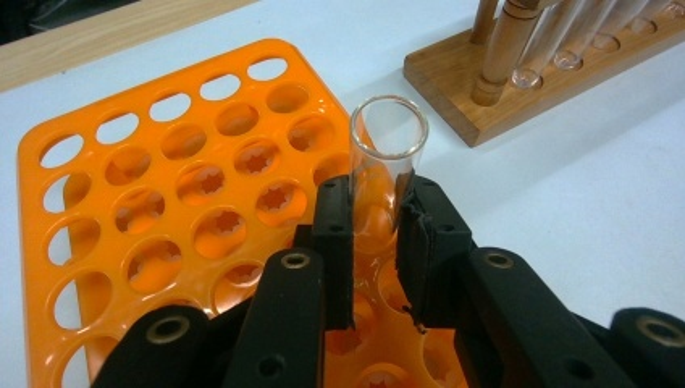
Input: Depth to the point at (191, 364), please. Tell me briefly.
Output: Depth: 2.1 in.
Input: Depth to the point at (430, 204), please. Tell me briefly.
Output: Depth: 3.3 in.
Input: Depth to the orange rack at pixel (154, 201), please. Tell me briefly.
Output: Depth: 5.0 in.
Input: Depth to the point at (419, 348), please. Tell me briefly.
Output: Depth: 3.3 in.
